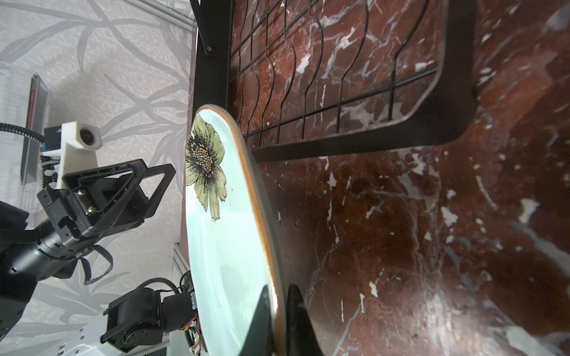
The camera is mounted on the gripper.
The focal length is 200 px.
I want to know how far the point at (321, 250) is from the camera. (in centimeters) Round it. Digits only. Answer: 18
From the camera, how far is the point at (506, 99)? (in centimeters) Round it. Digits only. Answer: 10
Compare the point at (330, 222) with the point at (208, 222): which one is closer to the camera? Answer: point at (330, 222)
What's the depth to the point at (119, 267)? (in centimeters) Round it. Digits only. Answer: 63
